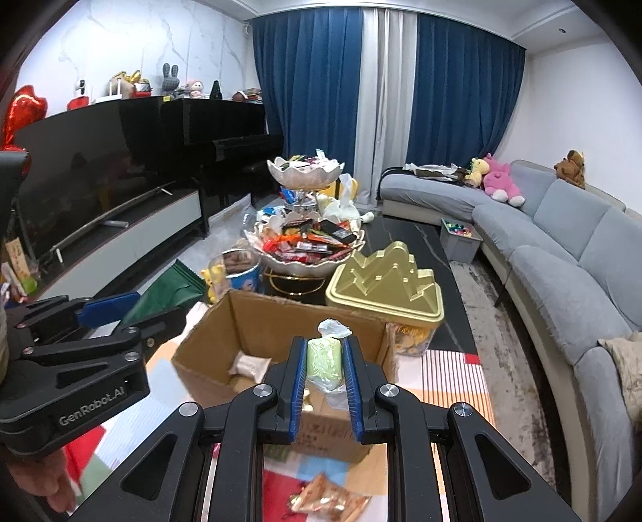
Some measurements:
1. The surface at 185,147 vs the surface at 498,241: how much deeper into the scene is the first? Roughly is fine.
about 25 centimeters
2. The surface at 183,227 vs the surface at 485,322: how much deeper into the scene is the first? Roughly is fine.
about 40 centimeters
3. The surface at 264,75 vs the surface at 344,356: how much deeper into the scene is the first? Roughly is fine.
about 190 centimeters
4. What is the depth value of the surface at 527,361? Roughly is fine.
about 82 centimeters
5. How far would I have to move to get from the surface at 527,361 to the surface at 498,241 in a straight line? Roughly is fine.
about 69 centimeters
